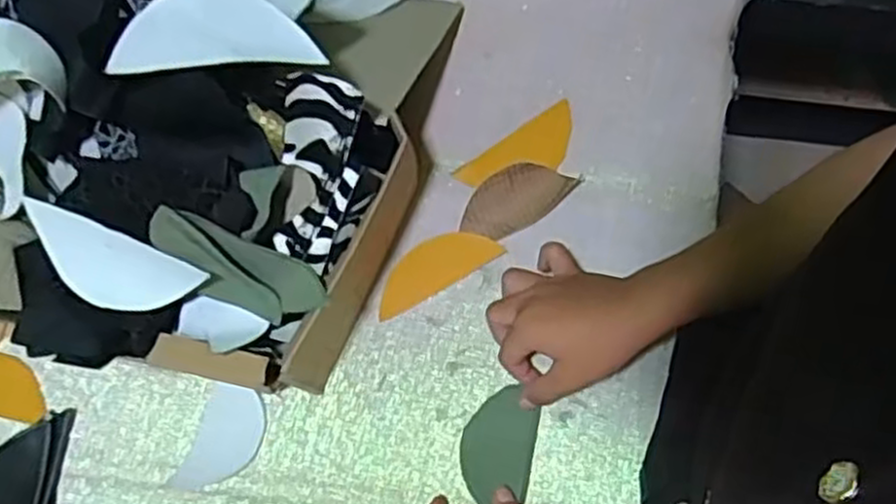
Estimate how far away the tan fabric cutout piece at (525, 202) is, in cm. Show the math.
Opposite edges: (459, 231), (561, 173)
True size ≈ 9.0 cm
Apparent size = √((561 − 459)² + (231 − 173)²) = 117 px
Focal length ≈ 770 px
Distance from the camera = focal length × true size / apparent size = 770 × 9.0 / 117 = 59.2 cm
